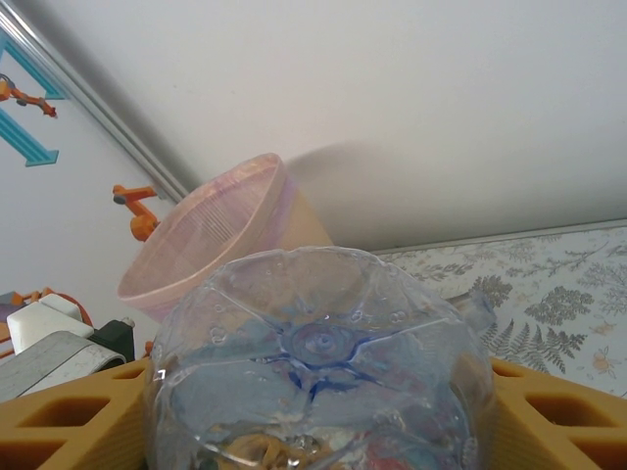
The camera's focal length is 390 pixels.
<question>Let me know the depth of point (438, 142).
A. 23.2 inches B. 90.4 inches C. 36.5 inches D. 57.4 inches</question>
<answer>A. 23.2 inches</answer>
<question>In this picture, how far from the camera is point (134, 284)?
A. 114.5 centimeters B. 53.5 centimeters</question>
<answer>B. 53.5 centimeters</answer>
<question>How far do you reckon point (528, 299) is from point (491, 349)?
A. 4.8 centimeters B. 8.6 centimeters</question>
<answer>B. 8.6 centimeters</answer>
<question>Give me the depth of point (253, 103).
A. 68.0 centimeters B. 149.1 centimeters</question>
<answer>A. 68.0 centimeters</answer>
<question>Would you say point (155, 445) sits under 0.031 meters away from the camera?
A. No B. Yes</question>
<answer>A. No</answer>
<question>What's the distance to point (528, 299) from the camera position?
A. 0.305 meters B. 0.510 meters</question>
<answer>B. 0.510 meters</answer>
